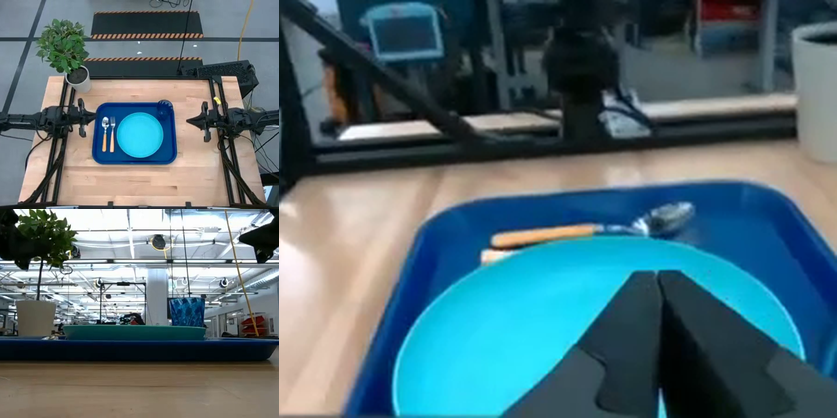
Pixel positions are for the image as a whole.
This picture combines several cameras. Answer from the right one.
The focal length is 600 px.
(1) Give me the range from the camera to the plate @ <553, 330>. Tell me briefly.
Solution: It's roughly 43.3 cm from the lens.
(2) What's the 3D distance the spot at pixel <715, 61> to the plate @ <553, 330>? Tell me briefly.
Solution: 420.0 cm or so.
(3) The spot at pixel <287, 273> — depth? Tell me briefly.
Solution: About 57.5 cm.
(4) In three-dimensional space, how far apart are the spot at pixel <287, 273> and the spot at pixel <650, 407>? Tell me briefly.
Solution: That's roughly 57.9 cm.
(5) Does the spot at pixel <715, 61> appear closer to the camera than the spot at pixel <773, 35> in this picture? Yes or no?
Solution: no
(6) Now determine: the spot at pixel <421, 393> or the spot at pixel <643, 291>, which is farther from the camera? Tell me briefly.
Solution: Looks like the spot at pixel <421, 393>.
